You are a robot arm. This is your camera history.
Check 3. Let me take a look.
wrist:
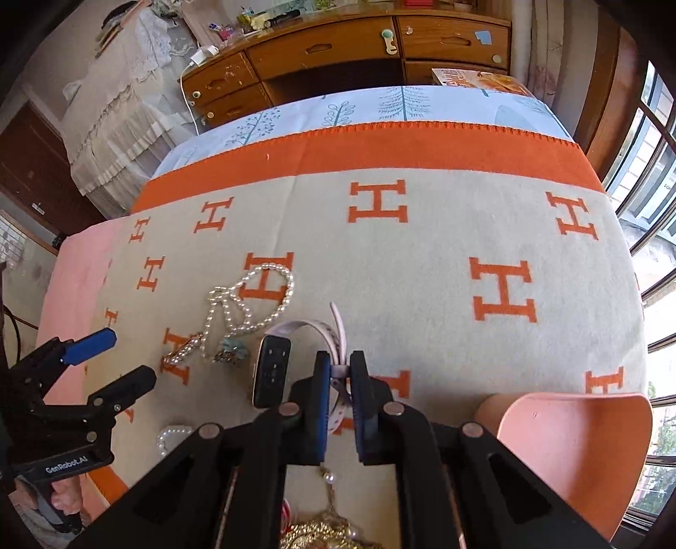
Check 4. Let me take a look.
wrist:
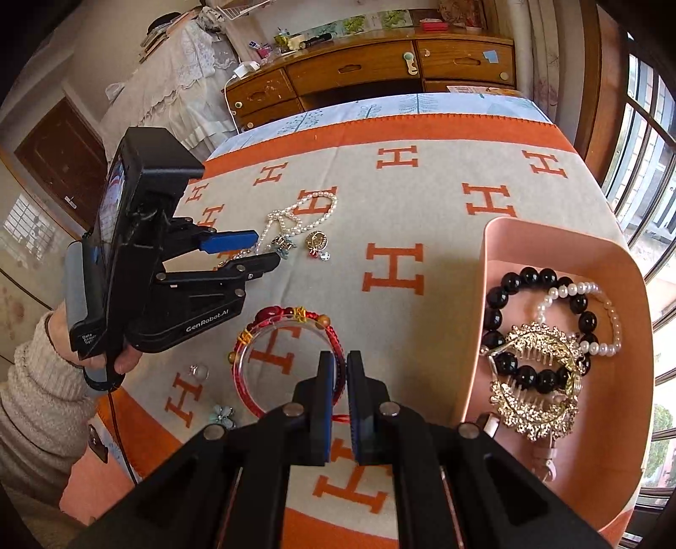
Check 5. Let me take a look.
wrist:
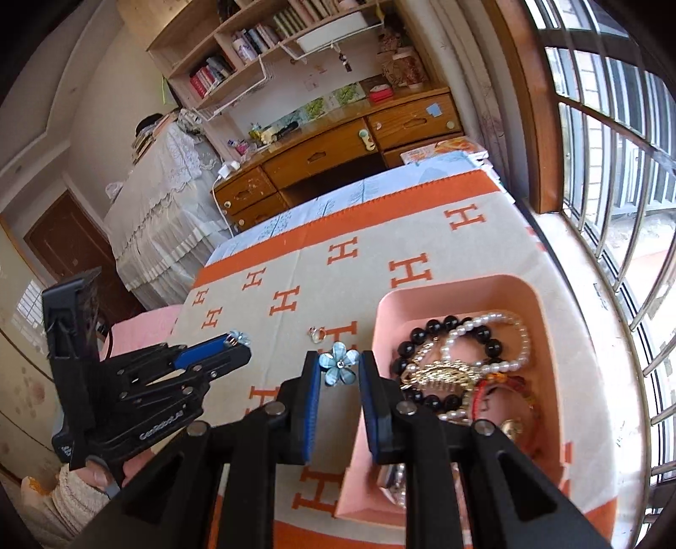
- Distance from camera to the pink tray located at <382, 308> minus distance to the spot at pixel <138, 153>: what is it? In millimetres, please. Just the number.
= -966
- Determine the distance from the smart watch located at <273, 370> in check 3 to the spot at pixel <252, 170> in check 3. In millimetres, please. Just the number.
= 223
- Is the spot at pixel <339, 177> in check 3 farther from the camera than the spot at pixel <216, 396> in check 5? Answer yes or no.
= no
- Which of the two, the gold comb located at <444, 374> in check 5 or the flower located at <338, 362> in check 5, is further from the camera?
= gold comb
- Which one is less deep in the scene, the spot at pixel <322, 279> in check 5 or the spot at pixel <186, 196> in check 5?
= spot at pixel <322, 279> in check 5
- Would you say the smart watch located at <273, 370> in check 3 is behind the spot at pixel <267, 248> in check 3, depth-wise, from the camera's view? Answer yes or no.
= no
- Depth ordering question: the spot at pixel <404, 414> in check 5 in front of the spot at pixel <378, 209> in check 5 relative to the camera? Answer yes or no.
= yes
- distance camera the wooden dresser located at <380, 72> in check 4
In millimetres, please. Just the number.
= 659
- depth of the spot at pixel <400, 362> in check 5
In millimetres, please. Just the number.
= 203
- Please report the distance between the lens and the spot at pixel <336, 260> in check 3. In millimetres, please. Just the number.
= 185
